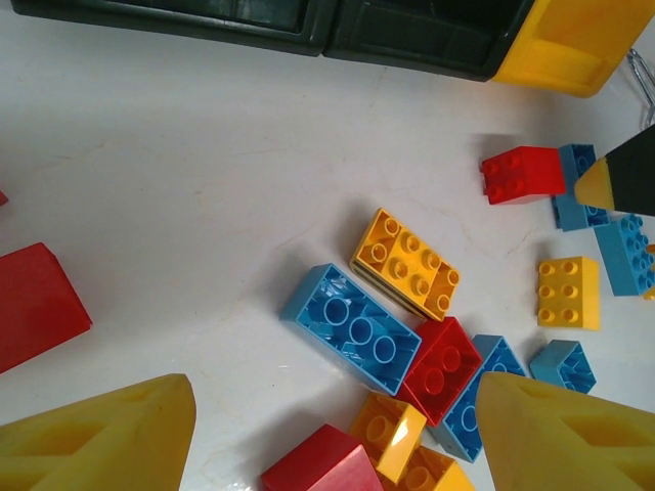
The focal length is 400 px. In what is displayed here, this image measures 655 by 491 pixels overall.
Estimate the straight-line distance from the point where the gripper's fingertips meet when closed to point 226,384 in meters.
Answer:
0.098

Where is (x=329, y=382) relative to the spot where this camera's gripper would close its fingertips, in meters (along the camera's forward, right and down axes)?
(0.106, -0.001, 0.033)

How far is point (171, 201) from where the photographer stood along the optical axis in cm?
17.6

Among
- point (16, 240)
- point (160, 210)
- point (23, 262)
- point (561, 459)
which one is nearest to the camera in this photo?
point (561, 459)

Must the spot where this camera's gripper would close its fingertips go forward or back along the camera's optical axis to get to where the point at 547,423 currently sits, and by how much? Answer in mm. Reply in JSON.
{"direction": "back", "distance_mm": 28}

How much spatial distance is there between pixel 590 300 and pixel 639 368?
137mm

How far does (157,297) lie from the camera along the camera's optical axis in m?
0.167

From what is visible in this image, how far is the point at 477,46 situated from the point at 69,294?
0.242 meters

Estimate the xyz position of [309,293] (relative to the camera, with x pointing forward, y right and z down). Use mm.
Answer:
(179, -8, 21)

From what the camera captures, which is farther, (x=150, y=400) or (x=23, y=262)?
(x=23, y=262)

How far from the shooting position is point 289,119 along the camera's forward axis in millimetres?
210

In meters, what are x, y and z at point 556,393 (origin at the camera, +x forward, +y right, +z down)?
(0.077, 0.044, 0.029)

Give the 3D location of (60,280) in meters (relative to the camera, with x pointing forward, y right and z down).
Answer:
(0.126, -0.084, 0.011)

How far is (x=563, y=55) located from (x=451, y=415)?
9.81 inches

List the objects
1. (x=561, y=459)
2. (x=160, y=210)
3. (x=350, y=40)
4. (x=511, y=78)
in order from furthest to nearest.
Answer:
1. (x=511, y=78)
2. (x=350, y=40)
3. (x=160, y=210)
4. (x=561, y=459)

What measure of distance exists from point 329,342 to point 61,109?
14.8 centimetres

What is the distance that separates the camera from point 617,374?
12.65 inches

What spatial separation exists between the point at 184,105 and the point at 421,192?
14.2 centimetres

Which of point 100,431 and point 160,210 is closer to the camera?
point 100,431

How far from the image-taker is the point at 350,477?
0.164m

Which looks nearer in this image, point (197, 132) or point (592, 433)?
point (592, 433)

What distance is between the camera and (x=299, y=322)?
173 mm

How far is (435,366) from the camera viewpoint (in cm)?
20.8

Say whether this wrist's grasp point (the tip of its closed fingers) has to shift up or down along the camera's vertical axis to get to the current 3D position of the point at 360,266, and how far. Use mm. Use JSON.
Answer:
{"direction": "up", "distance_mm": 24}

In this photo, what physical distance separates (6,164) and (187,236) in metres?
0.070

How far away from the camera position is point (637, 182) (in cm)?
23.5

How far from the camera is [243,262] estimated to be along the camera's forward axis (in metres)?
0.187
